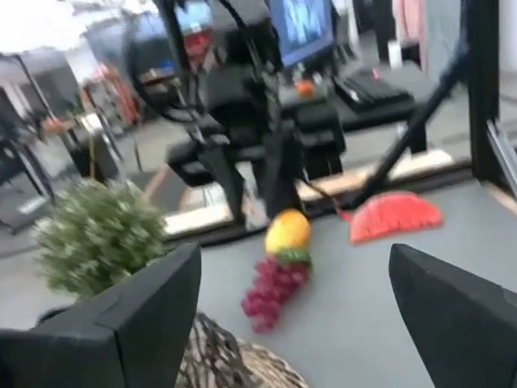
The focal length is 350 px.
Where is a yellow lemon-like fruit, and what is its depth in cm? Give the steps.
Location: (289, 227)
Opposite edges: (266, 234), (309, 225)
Size in pixels = sqrt((309 - 266)^2 + (234 - 225)^2) = 44 px
True size ≈ 7.5 cm
Distance = focal length * true size / size in pixels = 350 * 7.5 / 44 = 59.7 cm
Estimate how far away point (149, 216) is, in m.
0.49
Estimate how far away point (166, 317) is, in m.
0.08
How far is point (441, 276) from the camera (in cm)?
8.1
